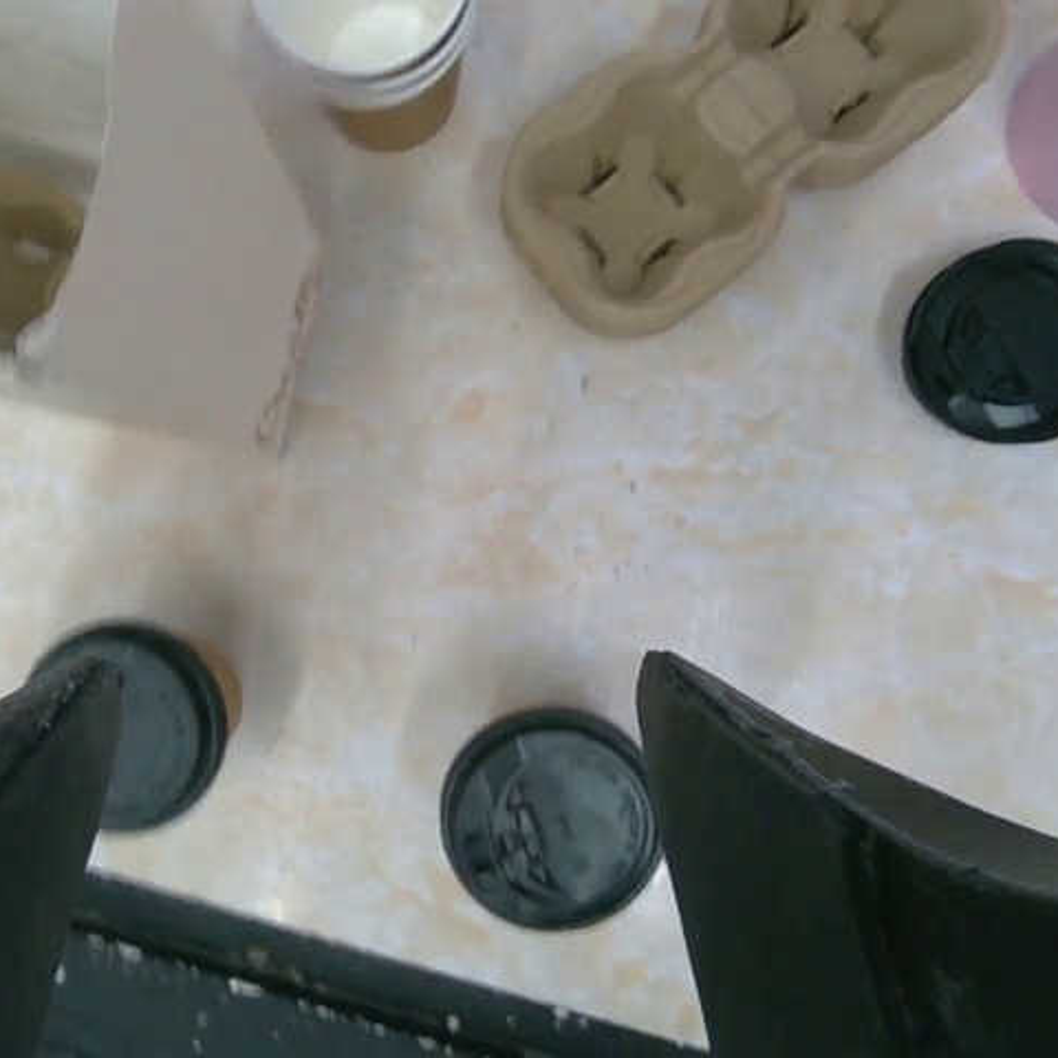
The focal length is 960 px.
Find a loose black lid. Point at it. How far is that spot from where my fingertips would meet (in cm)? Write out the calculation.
Where the fingertips would meet: pixel (376, 667), depth ≈ 14.9 cm
Loose black lid: pixel (1017, 338), depth ≈ 43.6 cm
Forward = object depth - fingertip depth = 43.6 - 14.9 = 28.7 cm
Right of the fingertips ≈ 28.8 cm
Down from the fingertips ≈ -11.2 cm
Straight-line distance = sqrt(forward^2 + right^2 + down^2) = sqrt(28.7^2 + 28.8^2 + (-11.2)^2) = 42.2 cm
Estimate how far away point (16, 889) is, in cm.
10.8
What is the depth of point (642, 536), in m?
0.468
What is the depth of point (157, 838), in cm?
48.9
